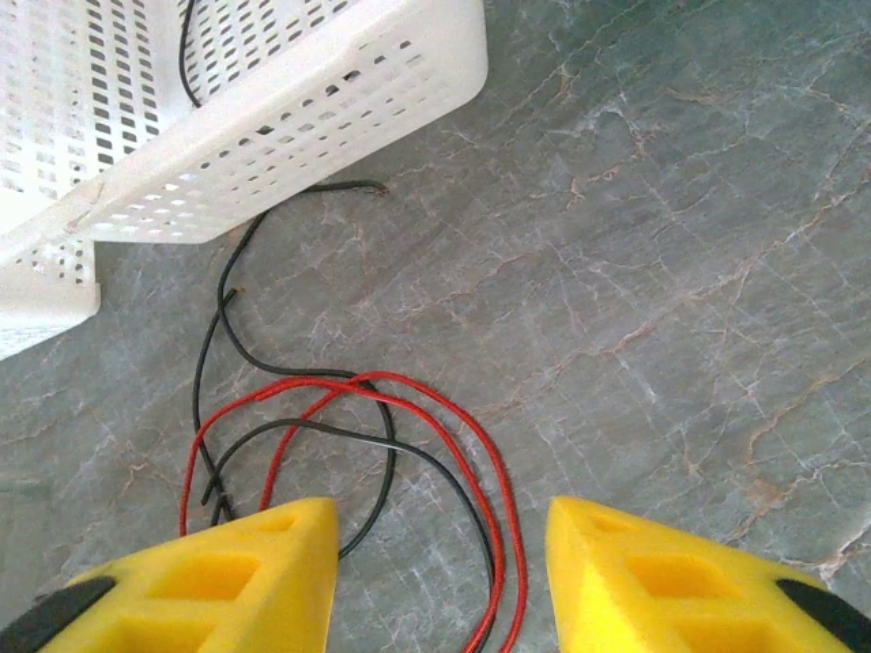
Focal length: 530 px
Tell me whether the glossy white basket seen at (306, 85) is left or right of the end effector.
left
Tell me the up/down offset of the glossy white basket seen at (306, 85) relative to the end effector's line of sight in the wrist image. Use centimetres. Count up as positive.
6.7
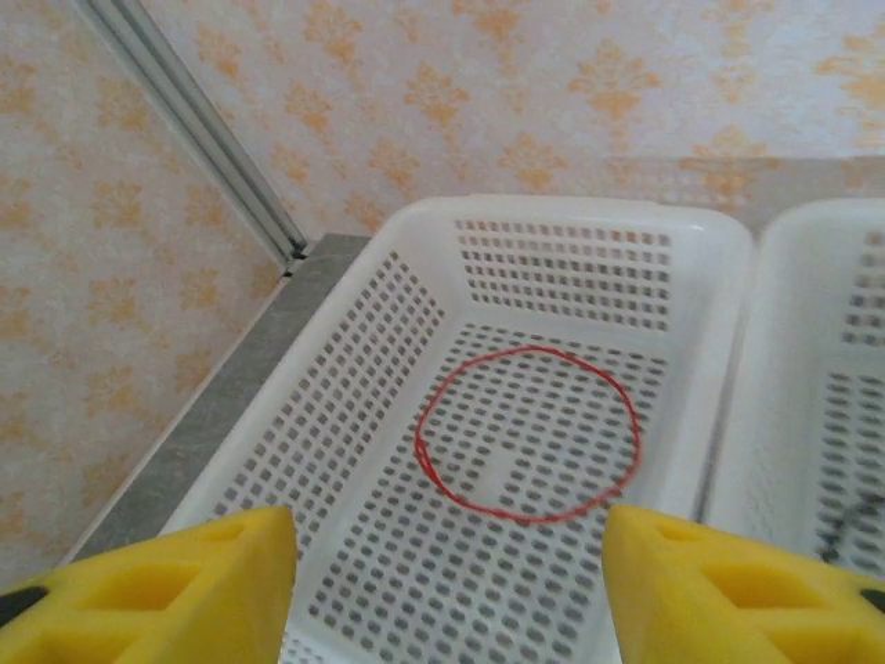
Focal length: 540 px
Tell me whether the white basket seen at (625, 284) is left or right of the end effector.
right
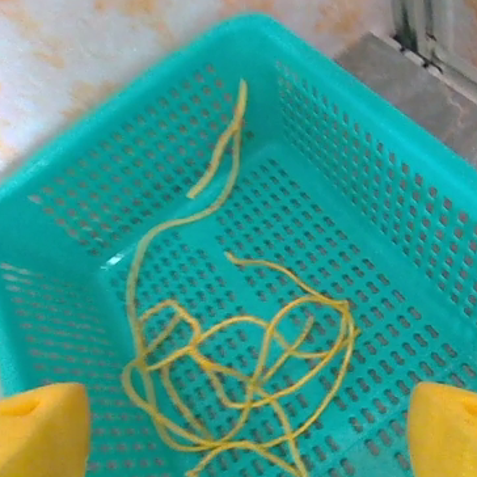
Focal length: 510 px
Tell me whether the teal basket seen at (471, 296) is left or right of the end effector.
right
